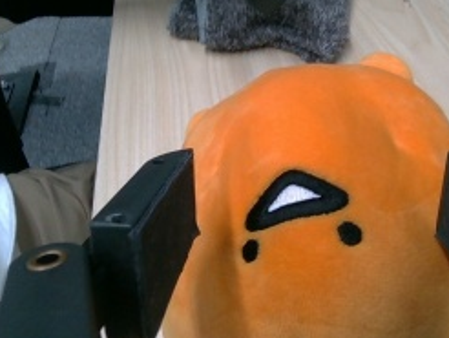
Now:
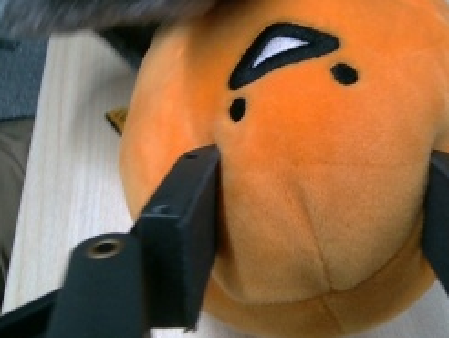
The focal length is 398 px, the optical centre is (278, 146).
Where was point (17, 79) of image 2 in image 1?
[63, 131]
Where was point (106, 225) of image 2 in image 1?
hidden
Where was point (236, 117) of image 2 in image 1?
moved
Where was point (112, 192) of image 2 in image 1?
hidden
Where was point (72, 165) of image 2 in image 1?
hidden
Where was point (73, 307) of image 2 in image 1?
on the gripper
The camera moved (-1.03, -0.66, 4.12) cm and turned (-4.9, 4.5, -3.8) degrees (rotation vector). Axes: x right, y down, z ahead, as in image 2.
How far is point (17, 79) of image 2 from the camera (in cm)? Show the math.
Same point in image 1: (63, 131)
Lens distortion: small
Without the rotation = (63, 131) rotated by (4.9, -4.5, 3.8) degrees = (21, 79)
Parallax in x = 21 − 17 = 4 px, too small to triangulate
Depth ≈ 109.0 cm
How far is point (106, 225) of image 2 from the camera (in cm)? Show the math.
Same point in image 1: hidden, so can't triangulate
Depth ≈ 17.0 cm
